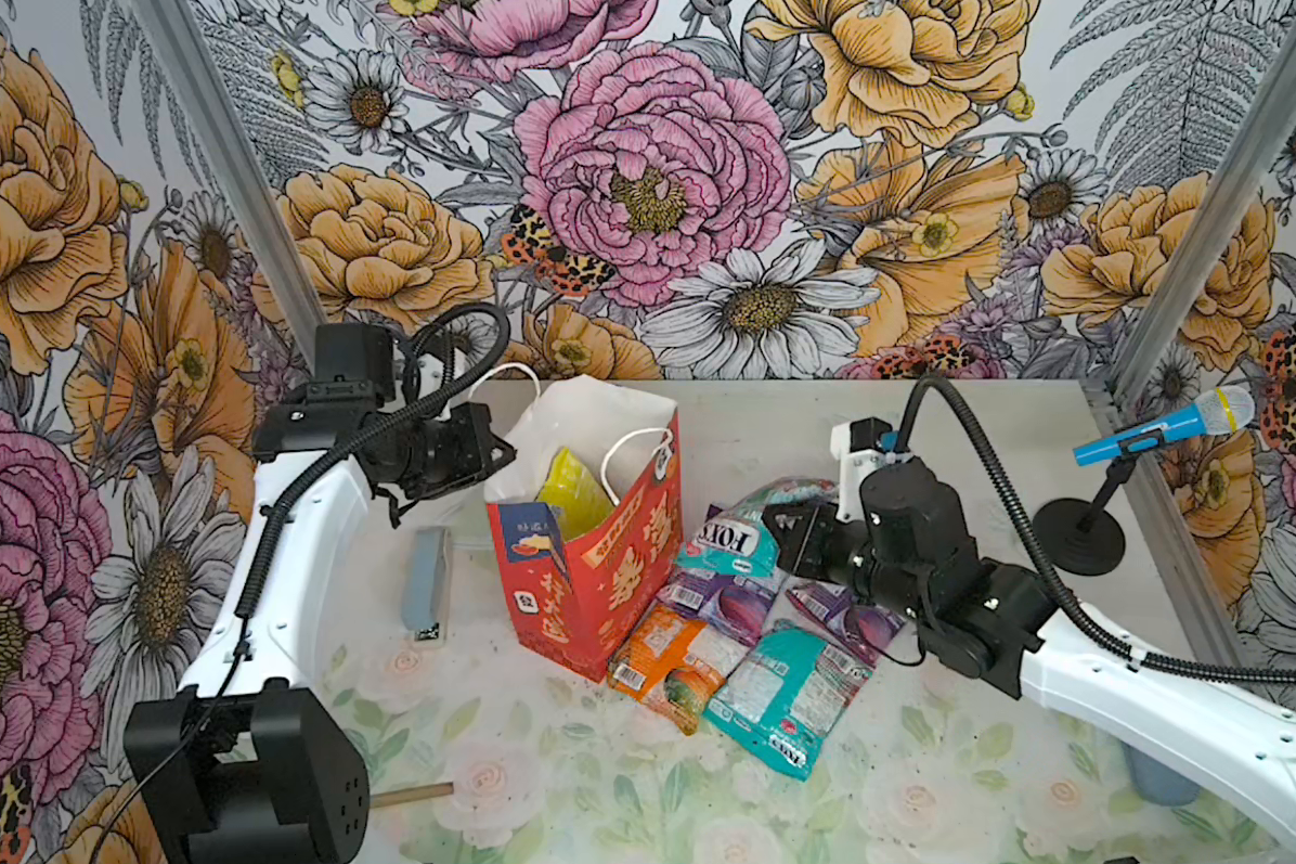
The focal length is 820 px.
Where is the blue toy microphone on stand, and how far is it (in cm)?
(1075, 537), 104.9 cm
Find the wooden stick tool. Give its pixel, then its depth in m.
(422, 792), 0.866 m
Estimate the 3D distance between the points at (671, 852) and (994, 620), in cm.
45.0
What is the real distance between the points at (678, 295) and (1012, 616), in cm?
72.4
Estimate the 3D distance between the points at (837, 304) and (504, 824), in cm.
78.7
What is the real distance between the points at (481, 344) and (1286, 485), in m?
1.06
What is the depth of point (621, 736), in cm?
89.9
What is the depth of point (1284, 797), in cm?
43.9
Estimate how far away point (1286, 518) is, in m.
0.95
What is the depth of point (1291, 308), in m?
0.94
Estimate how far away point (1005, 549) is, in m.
1.07
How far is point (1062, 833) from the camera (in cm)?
83.6
